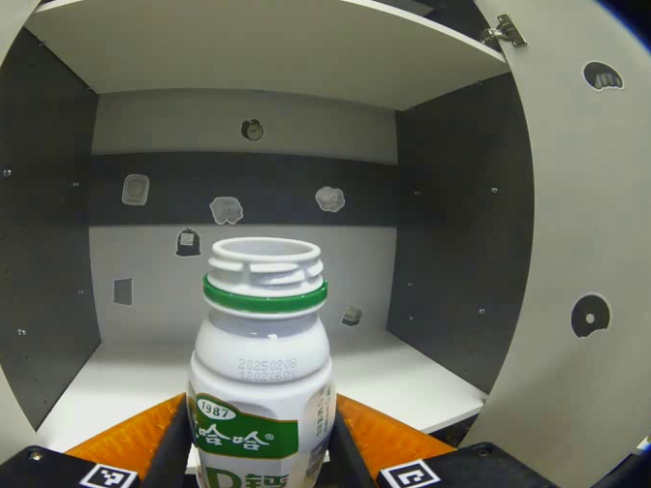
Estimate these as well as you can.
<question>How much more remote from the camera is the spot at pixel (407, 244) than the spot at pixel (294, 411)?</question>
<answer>42.7 cm</answer>
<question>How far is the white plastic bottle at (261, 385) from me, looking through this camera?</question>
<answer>7.9 cm</answer>
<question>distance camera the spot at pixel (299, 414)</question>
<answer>8.4 cm</answer>
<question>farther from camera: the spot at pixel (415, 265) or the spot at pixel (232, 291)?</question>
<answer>the spot at pixel (415, 265)</answer>
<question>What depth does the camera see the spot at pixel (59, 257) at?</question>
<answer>25.6 cm</answer>
